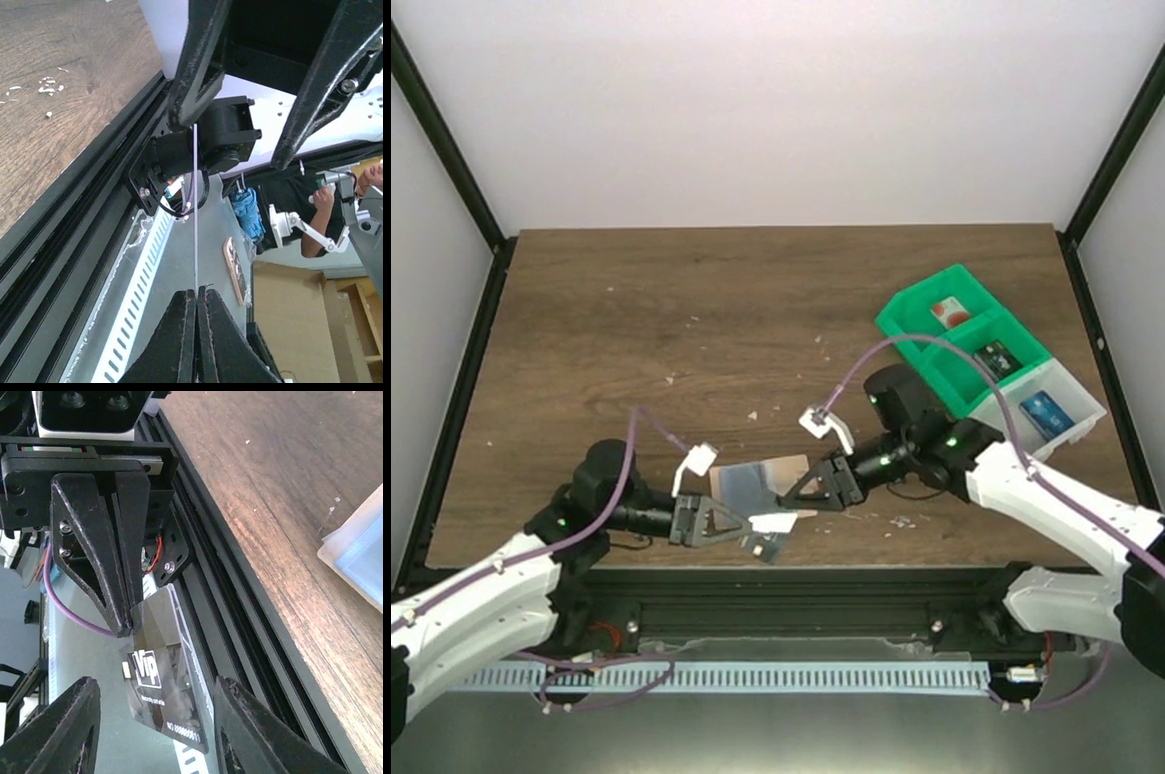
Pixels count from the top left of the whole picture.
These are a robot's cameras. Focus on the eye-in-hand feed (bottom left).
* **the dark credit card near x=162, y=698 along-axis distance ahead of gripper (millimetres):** 18
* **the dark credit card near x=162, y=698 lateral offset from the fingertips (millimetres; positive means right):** 2
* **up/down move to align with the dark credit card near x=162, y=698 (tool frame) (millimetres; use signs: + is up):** -20
